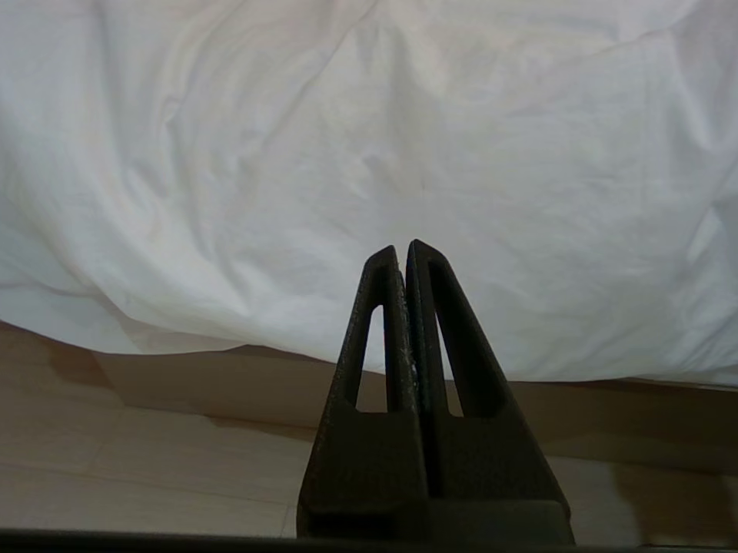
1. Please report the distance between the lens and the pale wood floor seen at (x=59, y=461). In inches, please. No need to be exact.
31 in
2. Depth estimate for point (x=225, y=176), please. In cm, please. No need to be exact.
37 cm
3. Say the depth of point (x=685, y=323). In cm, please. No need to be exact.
37 cm
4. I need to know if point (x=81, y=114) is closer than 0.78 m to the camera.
yes
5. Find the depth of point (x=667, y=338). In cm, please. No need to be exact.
37 cm
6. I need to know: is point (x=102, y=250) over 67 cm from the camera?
no
